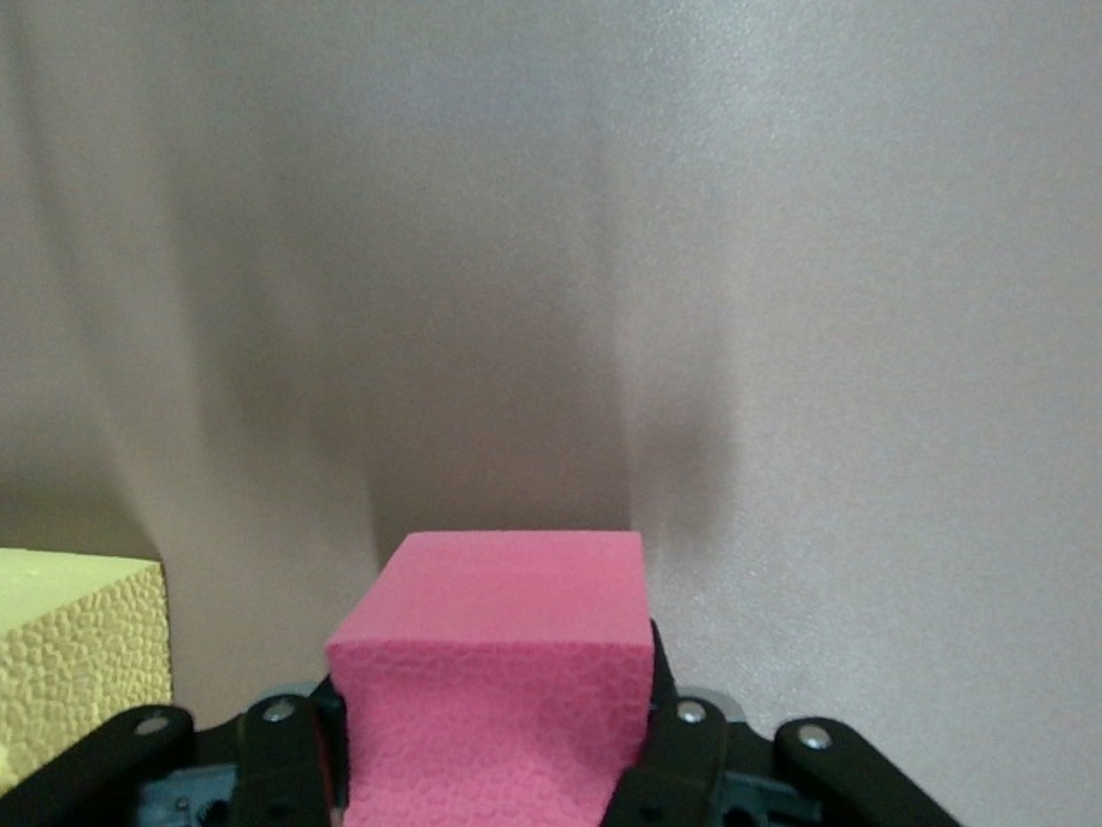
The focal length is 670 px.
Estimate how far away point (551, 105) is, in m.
0.171
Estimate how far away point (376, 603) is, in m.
0.129
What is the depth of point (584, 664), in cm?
11.3
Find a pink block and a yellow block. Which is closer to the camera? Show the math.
Pink block: at (491, 664), depth ≈ 11.4 cm
Yellow block: at (81, 615), depth ≈ 16.7 cm
Comparison: 11.4 < 16.7
Answer: pink block
